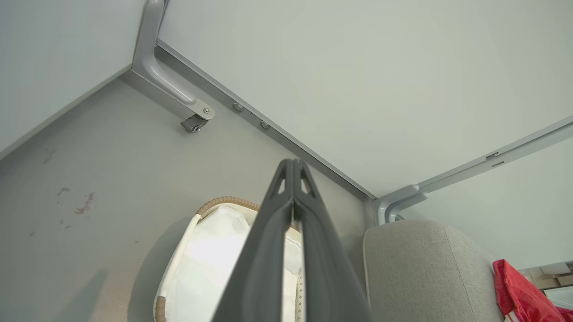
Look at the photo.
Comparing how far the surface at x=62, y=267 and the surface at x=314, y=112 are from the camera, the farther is the surface at x=314, y=112.
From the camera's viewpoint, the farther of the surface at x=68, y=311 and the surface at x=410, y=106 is the surface at x=410, y=106.
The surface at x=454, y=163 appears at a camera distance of 699 millimetres.
